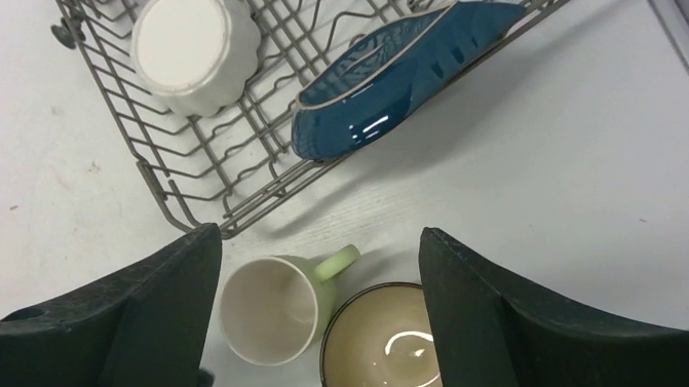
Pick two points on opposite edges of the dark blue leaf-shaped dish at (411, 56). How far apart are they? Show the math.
Real size ≈ 17.5 cm
Edge pixels: (295, 150), (477, 2)
Size in the image = √((477 - 295)² + (150 - 2)²) = 235 px
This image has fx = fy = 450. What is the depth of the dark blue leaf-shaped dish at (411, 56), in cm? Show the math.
Distance from the camera = focal length · real size / size in the image = 450 · 17.5 / 235 = 33.5 cm
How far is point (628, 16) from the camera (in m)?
0.385
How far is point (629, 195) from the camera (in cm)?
36.7
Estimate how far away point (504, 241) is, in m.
0.389
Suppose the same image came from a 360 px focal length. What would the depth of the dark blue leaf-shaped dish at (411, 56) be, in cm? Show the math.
Distance from the camera = focal length · real size / size in the image = 360 · 17.5 / 235 = 26.8 cm
